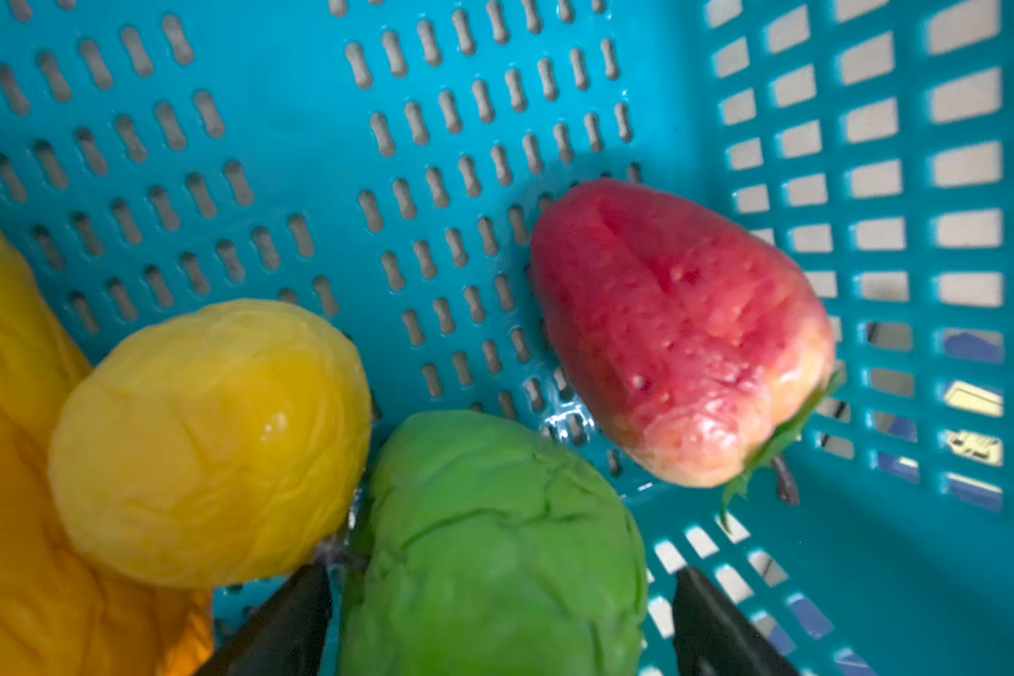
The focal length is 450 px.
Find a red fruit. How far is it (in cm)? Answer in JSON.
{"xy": [690, 334], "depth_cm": 9.5}
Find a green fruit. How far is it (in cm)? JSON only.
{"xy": [495, 609], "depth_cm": 6.8}
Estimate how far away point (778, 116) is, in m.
0.102
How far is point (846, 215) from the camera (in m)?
0.097
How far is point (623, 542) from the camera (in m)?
0.081
